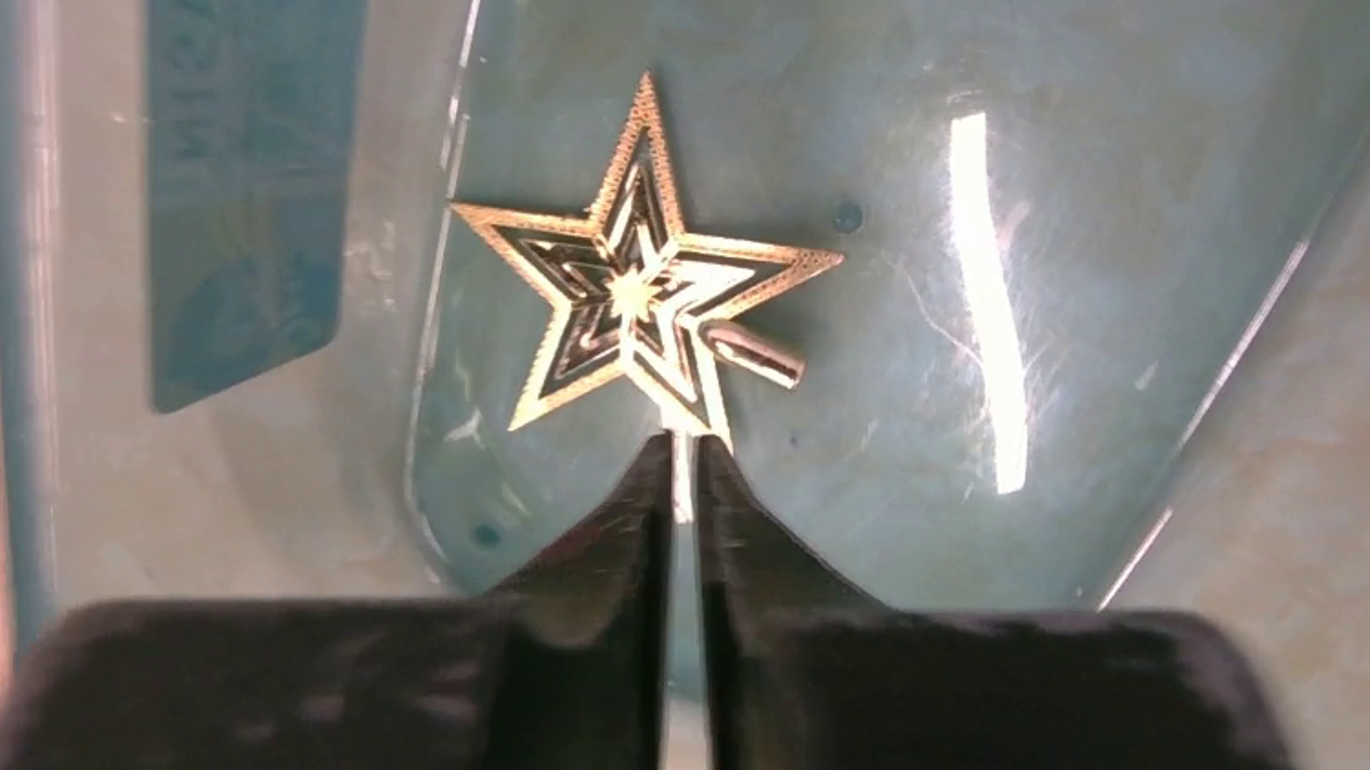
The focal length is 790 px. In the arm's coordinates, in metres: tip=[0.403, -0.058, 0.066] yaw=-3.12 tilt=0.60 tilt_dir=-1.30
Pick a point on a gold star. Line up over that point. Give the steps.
Gold star: pixel (644, 281)
Where the gripper would land: (721, 368)
Gap right in the image ≈ -0.019 m
Gap up in the image ≈ 0.021 m
Image right, in the arm's axes = (cos(yaw), sin(yaw)) = (cos(-3.12), sin(-3.12)) = (-1.000, -0.022)
Image up, in the arm's axes = (-sin(yaw), cos(yaw)) = (0.022, -1.000)
Move = gap right · image right + gap up · image up = -0.019 · (-1.000, -0.022) + 0.021 · (0.022, -1.000) = (0.019, -0.021) m
Target = tip + move = (0.403, -0.058) + (0.019, -0.021) = (0.422, -0.079) m
Distance to move = √(0.019² + (-0.021)²) = 0.028 m
Already lined up (within 0.02 m)? 0.028 ≥ 0.02, so no
